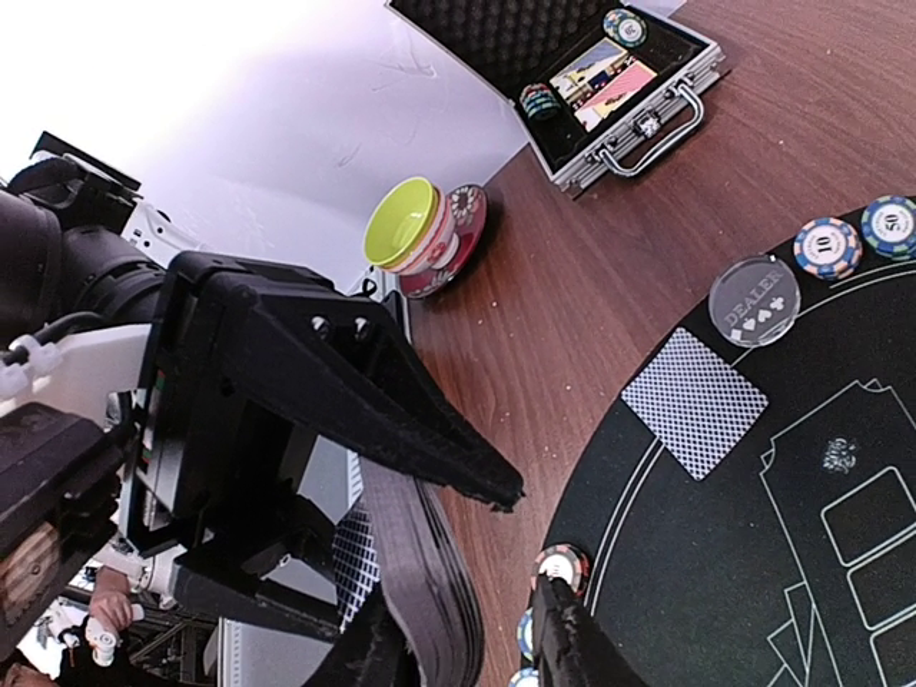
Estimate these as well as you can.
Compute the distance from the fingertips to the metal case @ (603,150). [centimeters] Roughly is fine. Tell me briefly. Measured from the fingertips, the metal case @ (603,150) is 39cm away.
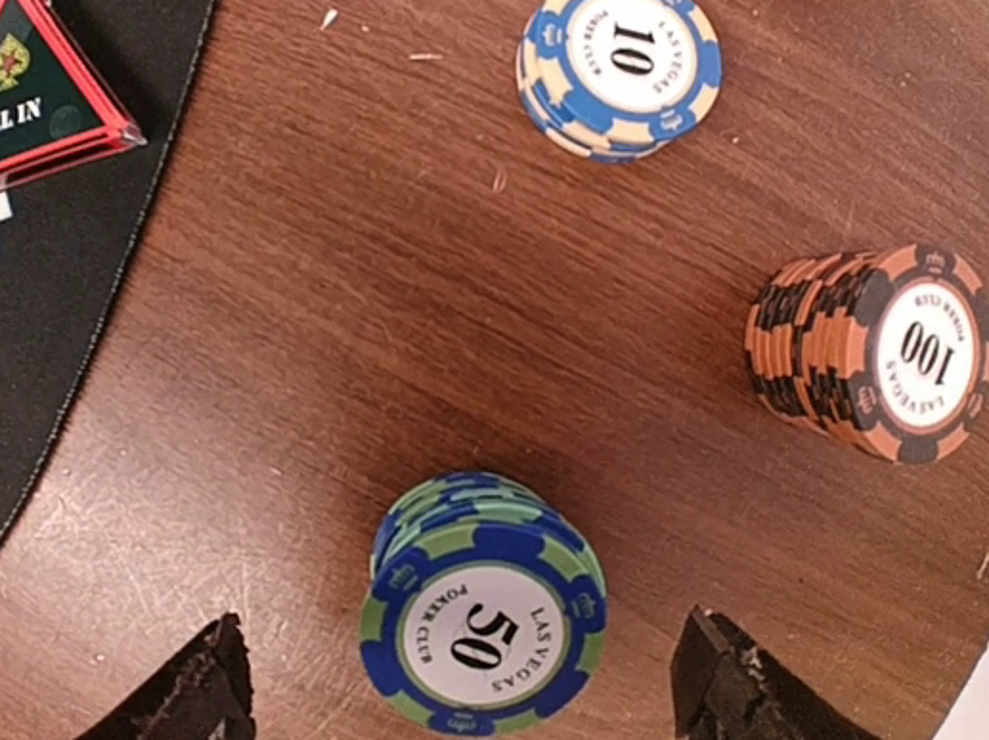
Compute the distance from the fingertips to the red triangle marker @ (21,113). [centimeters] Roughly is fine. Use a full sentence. Measured from the fingertips, the red triangle marker @ (21,113) is 15cm away.
